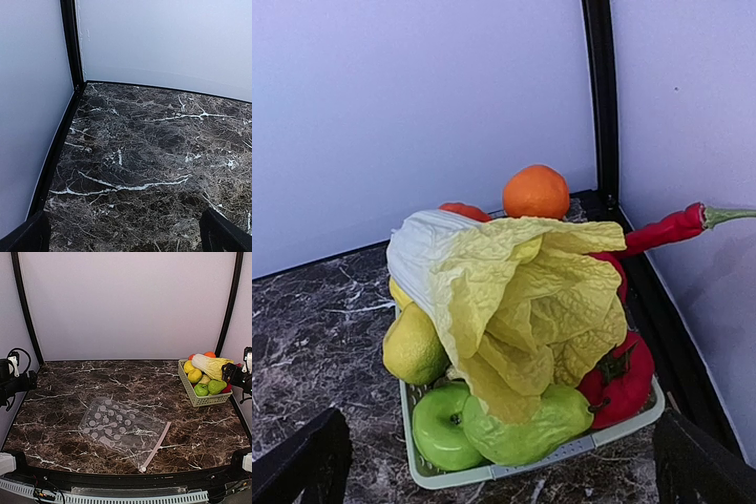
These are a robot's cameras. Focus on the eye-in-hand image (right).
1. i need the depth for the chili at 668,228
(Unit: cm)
26.3
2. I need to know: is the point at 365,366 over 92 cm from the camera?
nope
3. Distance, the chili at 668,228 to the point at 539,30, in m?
0.330
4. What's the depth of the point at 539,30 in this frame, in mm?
420
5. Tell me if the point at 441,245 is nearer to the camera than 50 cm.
yep
